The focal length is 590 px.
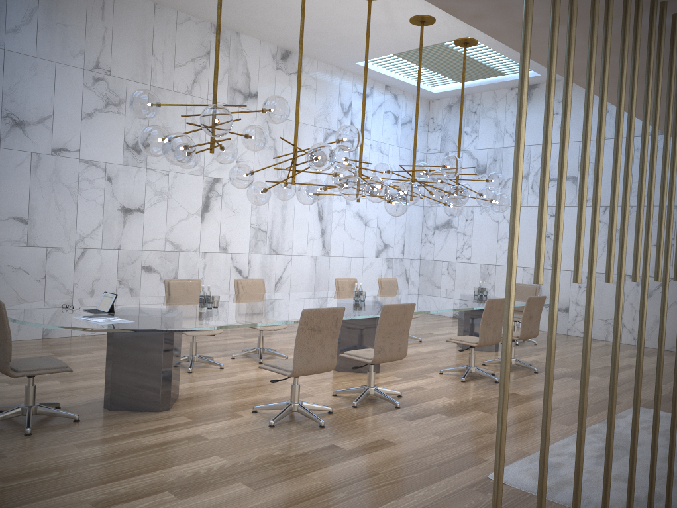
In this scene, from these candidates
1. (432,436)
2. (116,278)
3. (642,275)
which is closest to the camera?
(642,275)

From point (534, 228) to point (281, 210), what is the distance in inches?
203

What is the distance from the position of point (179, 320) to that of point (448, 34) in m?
6.95

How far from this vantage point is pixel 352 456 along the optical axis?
14.0 feet

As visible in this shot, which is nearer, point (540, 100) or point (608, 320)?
point (608, 320)

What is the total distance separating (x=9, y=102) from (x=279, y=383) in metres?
5.07

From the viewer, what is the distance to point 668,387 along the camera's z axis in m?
7.22

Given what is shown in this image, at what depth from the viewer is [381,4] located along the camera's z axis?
27.8 feet

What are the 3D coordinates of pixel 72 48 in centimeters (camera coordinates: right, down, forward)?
(-365, -282, 806)

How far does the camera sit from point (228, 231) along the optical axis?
32.9 feet

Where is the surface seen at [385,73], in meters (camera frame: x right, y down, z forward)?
(0.95, -3.67, 11.91)

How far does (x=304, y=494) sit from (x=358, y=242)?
8.96 meters

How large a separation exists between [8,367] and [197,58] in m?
6.50

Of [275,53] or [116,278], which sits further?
[275,53]

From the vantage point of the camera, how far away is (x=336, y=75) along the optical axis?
1165cm

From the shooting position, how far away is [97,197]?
8.42m

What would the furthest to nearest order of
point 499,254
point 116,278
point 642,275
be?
1. point 499,254
2. point 116,278
3. point 642,275

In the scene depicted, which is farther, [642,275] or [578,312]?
[578,312]

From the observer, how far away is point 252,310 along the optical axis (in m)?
5.68

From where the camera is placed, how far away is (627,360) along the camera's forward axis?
8.92 meters

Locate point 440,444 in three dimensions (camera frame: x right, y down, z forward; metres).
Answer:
(0.81, 1.50, 4.64)

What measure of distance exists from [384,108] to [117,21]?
5.95 meters

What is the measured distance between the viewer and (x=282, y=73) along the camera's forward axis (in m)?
10.7
